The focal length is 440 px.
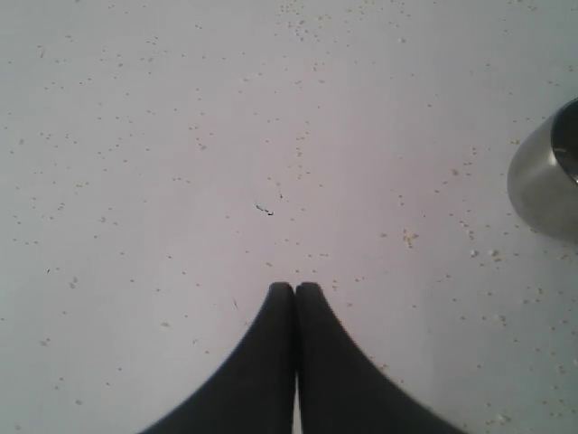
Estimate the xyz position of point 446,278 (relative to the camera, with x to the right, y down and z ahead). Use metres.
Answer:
(0.109, 0.055, 0.305)

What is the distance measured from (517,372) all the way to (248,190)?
0.22 meters

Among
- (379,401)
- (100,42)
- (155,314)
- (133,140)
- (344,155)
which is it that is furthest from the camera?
(100,42)

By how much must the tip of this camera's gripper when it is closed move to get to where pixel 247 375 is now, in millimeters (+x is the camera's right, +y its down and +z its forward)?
(-8, -2, -45)

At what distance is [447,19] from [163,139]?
0.857 feet

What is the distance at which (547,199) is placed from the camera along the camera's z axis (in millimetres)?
266

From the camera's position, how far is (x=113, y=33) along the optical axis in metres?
0.42

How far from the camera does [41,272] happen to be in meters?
0.34

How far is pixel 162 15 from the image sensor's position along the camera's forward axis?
0.42m

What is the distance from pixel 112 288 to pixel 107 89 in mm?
180

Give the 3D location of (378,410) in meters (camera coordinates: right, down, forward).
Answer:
(0.013, 0.030, 0.064)

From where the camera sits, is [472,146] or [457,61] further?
[457,61]

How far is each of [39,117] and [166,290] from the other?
0.20m

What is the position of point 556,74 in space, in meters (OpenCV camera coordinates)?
(0.211, -0.096, 0.352)

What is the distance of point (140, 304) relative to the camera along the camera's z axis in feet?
1.06

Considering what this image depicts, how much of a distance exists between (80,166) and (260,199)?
0.16m

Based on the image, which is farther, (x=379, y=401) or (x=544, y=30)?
(x=544, y=30)

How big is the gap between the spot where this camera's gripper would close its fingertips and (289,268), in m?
0.20

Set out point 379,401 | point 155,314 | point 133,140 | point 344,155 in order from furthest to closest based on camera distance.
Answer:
point 133,140
point 344,155
point 155,314
point 379,401

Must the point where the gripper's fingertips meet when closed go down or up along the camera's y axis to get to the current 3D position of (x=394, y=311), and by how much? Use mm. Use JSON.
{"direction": "down", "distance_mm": 45}

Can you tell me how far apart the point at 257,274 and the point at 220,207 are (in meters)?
0.06

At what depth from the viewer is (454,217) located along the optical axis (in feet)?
1.05

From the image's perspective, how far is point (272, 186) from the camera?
34.6cm

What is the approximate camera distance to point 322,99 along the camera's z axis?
1.211ft

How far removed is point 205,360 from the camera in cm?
30.3

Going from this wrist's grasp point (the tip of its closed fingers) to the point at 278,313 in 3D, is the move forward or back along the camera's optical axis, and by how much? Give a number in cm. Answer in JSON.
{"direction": "back", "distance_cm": 2.3}

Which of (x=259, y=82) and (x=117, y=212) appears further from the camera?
(x=259, y=82)
